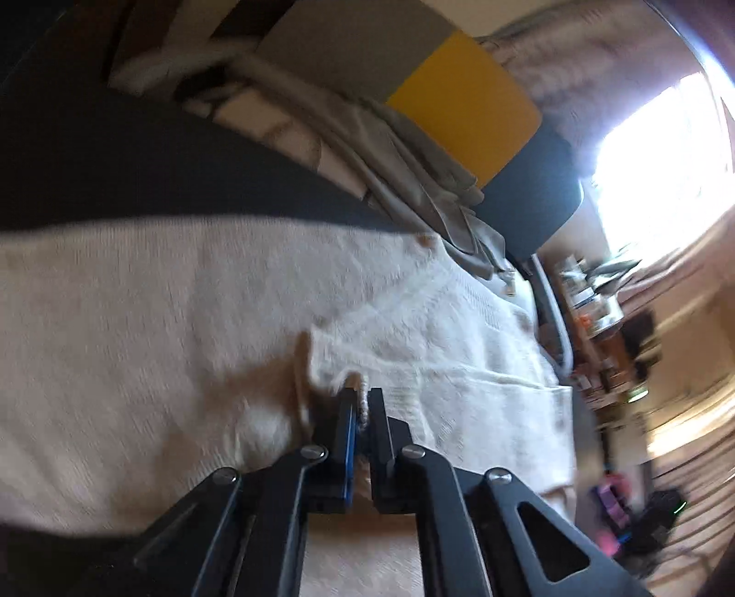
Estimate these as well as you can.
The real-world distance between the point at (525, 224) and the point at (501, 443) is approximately 85.1 cm.
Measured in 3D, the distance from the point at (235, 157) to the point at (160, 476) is 22.8 cm.
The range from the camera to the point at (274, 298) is 15.3 cm.
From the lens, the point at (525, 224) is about 79.4 cm away.
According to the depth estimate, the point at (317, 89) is 44.9 cm from the camera.
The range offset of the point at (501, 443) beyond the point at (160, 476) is 11.8 cm.
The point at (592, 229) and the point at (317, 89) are 141.0 cm apart.
